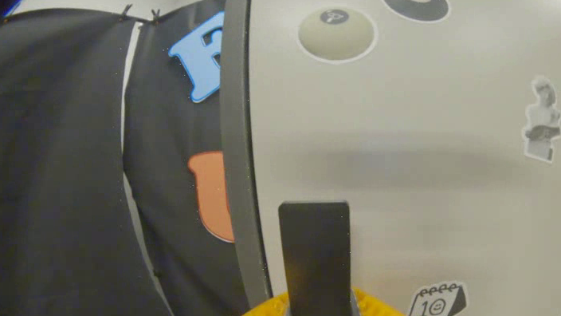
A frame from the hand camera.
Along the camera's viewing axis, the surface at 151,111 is 952 millimeters out.
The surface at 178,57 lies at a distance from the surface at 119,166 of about 585 millimeters.
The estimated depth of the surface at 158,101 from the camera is 963 millimeters.
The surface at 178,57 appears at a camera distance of 988 millimeters.
